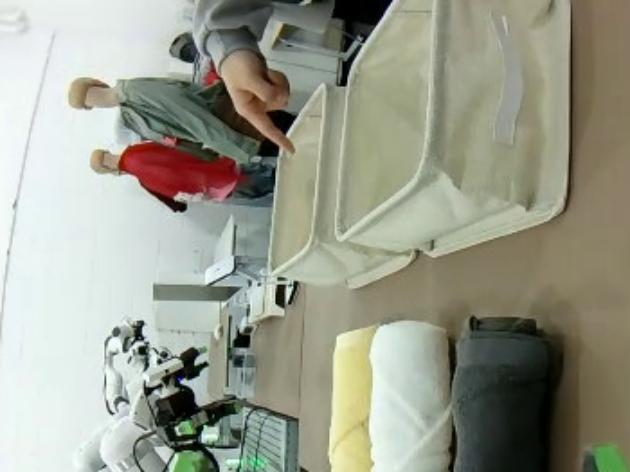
dist pixel [476, 390] to the grey towel seen at [503, 447], in cm?
Answer:
4.8 cm.
dist pixel [477, 128] to pixel [35, 121], in cm?
Answer:
585.0 cm.
dist pixel [526, 49] to pixel [301, 262], in cm?
Answer:
44.0 cm.
